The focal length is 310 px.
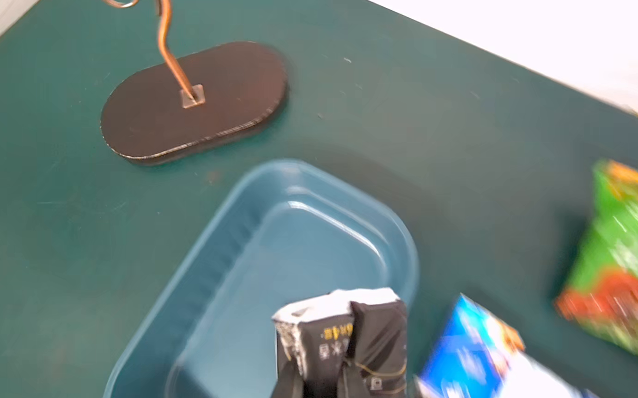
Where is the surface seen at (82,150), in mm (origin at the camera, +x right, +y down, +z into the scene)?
(-293, -56, 375)

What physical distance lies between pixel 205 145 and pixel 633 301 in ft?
1.38

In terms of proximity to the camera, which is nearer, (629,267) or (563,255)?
(629,267)

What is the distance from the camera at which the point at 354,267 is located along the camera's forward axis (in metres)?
0.31

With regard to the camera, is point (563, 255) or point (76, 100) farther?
point (76, 100)

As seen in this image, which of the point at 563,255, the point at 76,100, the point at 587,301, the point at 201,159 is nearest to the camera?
the point at 587,301

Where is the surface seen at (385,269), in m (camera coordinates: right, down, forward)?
(0.064, 0.064, 0.304)

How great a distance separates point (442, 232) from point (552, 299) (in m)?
0.11

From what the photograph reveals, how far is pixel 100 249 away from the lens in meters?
0.33

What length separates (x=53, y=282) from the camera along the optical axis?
12.36 inches

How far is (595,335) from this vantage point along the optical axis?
11.00 inches

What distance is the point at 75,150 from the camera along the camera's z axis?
37.6cm

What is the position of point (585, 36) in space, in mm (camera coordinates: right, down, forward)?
(274, -156, 337)

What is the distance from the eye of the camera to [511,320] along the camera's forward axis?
286mm

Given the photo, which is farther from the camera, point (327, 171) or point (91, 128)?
point (91, 128)

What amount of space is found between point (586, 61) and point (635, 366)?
283 millimetres

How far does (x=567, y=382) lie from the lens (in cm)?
26.6

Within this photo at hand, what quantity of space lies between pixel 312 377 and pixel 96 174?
394 millimetres

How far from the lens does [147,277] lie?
0.31 m

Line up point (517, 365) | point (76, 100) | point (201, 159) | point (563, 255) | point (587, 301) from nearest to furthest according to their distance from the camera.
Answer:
1. point (517, 365)
2. point (587, 301)
3. point (563, 255)
4. point (201, 159)
5. point (76, 100)

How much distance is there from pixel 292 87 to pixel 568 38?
0.30 m

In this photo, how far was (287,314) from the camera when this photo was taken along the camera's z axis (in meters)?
0.09

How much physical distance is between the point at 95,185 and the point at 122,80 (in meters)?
0.15
